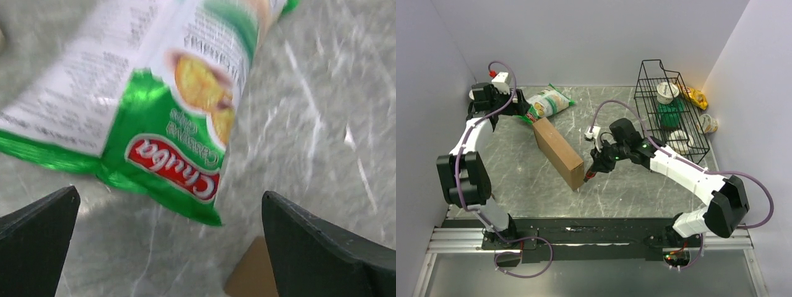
closer to camera (the green-and-white snack bag at <166, 72> vs the point at <250, 76>) ... The green-and-white snack bag at <166, 72>.
the point at <334, 152> distance from lens ... 35.4 cm.
the point at <228, 233> range from camera ... 30.7 cm.
z offset the point at <11, 8> from the point at <43, 121> ... 9.3 cm.
the point at <207, 120> camera range ... 21.5 cm.
